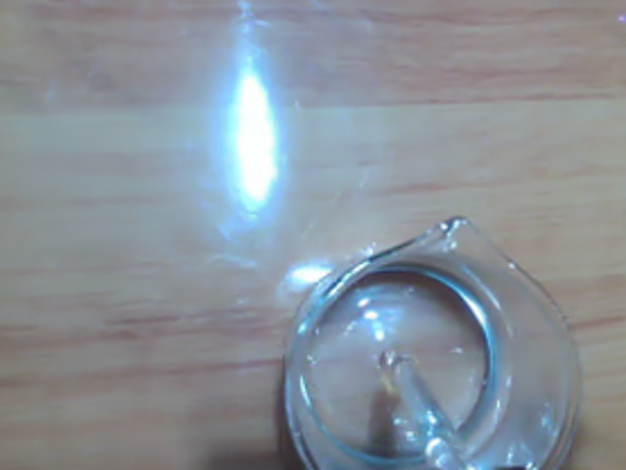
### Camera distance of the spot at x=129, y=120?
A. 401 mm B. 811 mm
A.

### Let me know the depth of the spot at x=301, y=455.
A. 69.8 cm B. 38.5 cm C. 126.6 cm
B.

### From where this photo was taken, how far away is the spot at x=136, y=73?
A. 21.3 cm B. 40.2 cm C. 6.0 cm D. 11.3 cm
B.

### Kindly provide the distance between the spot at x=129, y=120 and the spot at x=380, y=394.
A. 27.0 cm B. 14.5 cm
B.

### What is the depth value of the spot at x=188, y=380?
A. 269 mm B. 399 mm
B.

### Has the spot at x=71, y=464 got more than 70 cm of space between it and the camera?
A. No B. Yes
A.

